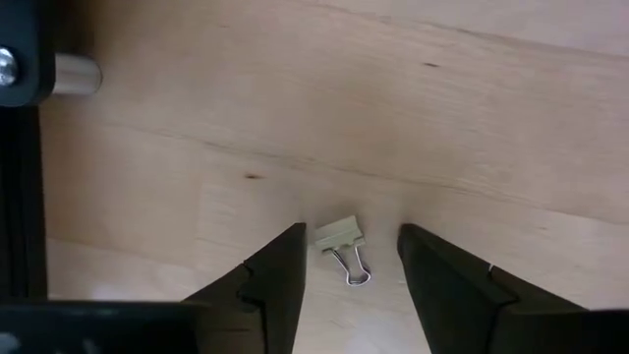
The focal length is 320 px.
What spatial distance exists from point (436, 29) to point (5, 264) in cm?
15.7

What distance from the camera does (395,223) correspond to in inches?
4.16

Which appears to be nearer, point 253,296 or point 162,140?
point 253,296

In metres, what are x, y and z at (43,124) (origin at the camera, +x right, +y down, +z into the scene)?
(-0.092, -0.019, 0.106)

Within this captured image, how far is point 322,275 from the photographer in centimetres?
11.2

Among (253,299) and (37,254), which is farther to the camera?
(37,254)

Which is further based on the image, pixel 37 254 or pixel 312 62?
pixel 37 254

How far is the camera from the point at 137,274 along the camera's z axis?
0.388ft

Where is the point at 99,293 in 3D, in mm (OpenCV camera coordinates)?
(-84, 44, 122)

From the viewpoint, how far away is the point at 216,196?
10.8 centimetres

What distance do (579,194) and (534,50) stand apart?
0.047 m

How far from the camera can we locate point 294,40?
3.69 inches

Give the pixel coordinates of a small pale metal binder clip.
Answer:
(344, 247)

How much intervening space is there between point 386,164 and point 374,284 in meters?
0.043

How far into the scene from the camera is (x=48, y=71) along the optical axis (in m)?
0.084

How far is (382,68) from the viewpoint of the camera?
0.094 m

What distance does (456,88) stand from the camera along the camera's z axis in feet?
0.306

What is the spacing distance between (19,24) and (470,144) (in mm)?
126
